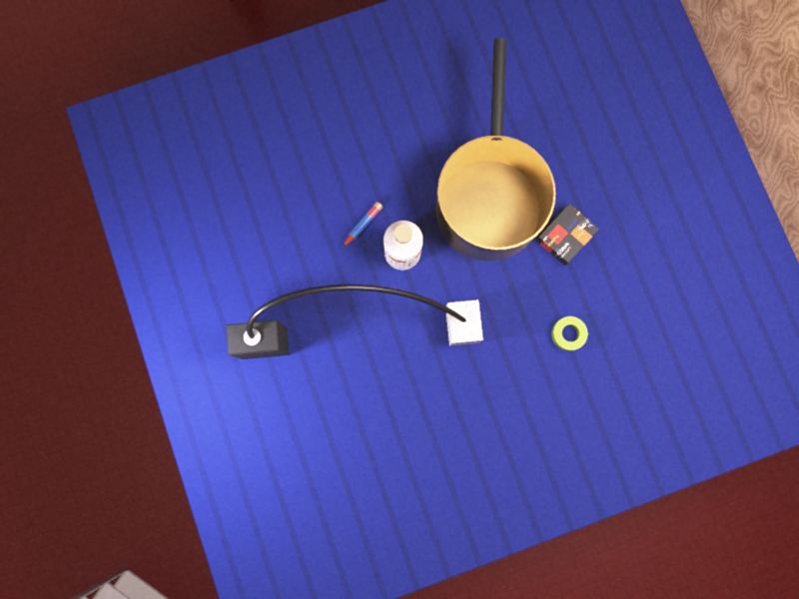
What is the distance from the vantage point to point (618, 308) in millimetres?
1333

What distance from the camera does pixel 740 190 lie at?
1.367 m

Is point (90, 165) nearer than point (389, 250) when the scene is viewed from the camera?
No

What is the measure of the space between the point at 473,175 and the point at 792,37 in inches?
21.86

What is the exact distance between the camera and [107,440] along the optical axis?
2075mm

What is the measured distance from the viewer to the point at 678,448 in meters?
1.297

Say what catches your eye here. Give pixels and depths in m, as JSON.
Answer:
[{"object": "pot", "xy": [494, 187], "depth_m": 1.361}, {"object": "bottle", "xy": [402, 245], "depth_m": 1.216}]

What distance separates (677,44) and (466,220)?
539 millimetres

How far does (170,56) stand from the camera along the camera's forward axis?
2.246 m

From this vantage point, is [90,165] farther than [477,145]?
Yes

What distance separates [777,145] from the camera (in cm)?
128.8

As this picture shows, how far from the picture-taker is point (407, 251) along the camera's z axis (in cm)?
122.8

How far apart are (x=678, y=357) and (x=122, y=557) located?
62.05 inches

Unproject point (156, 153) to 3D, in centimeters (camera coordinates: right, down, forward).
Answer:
(-45.5, -27.3, 137.1)

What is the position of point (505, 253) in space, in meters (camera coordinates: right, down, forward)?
(0.185, -0.081, 1.277)

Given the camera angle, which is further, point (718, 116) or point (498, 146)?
point (718, 116)

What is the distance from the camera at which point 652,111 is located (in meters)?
1.389

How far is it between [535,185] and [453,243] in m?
0.189
